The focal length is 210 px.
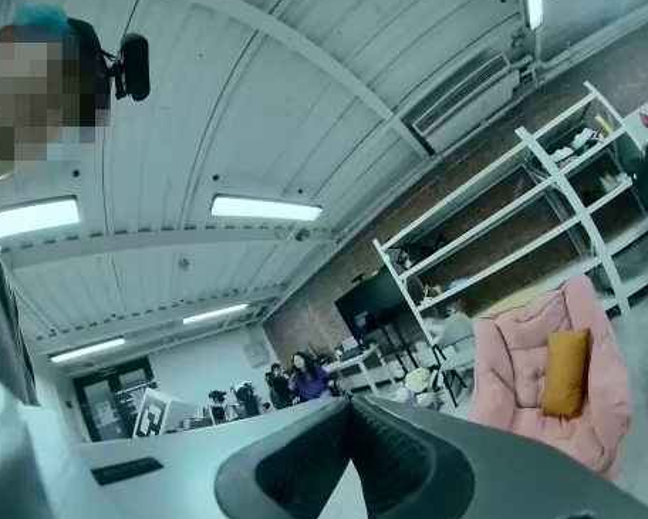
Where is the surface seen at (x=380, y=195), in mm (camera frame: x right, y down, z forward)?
(831, -989, 3189)

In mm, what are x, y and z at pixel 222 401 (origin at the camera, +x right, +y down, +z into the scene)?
(-1717, 2203, 2892)

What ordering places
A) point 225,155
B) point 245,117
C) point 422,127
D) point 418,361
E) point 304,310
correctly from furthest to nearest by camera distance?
1. point 304,310
2. point 418,361
3. point 422,127
4. point 225,155
5. point 245,117

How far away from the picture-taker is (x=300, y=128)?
6.062 feet

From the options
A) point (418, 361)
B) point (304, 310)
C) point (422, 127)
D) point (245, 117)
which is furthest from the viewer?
point (304, 310)

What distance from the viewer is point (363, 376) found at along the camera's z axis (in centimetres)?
352.2

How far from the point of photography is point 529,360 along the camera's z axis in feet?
2.170

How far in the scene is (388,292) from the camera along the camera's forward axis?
2.797 m

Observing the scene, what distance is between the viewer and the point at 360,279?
3.074 m

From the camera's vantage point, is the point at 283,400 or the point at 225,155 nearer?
the point at 225,155

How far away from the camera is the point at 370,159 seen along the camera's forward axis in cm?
259.1

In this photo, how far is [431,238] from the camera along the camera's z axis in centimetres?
267.0

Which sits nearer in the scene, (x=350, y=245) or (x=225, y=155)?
(x=225, y=155)

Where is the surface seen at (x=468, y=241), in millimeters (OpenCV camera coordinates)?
(1708, -272, 2249)

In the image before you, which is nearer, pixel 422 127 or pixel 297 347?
pixel 422 127

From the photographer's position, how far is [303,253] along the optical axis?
4160 mm

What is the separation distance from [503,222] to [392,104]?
1800mm

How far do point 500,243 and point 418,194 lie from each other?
1.274 meters

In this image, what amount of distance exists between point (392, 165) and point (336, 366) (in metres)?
3.177

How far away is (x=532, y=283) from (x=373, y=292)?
2.053 meters

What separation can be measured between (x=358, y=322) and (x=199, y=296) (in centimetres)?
280.2

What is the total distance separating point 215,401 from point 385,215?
3951mm

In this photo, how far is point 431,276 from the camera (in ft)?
8.769
